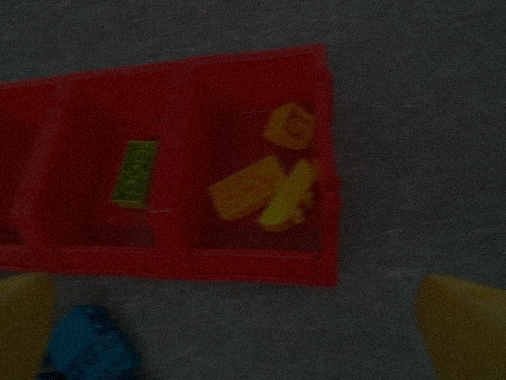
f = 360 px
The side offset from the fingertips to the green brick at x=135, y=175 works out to 9.8 cm to the left.
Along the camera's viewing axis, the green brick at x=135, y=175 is 34.8 cm out.
